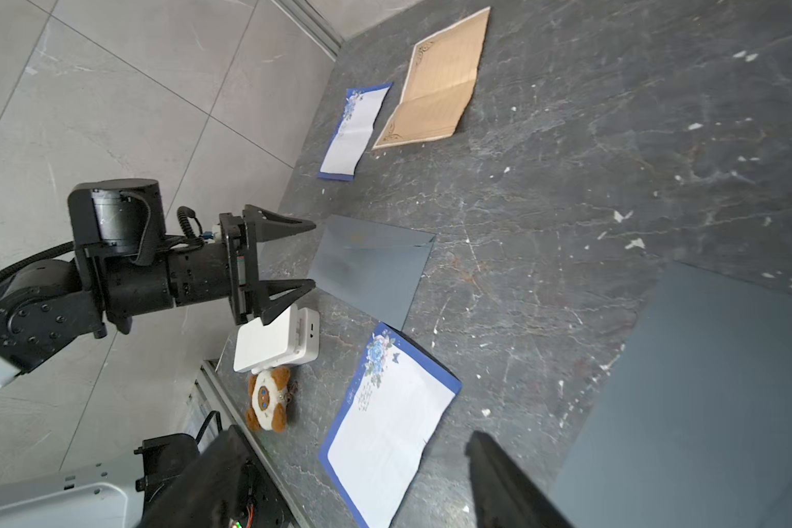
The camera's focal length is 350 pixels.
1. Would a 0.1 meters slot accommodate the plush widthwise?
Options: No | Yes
Yes
